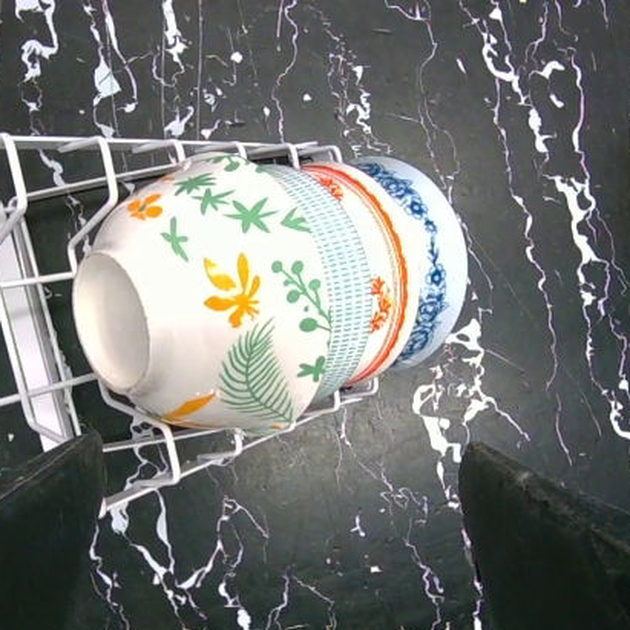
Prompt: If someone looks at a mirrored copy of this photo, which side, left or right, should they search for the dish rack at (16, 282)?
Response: right

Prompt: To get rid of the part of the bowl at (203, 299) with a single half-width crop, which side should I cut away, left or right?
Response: left

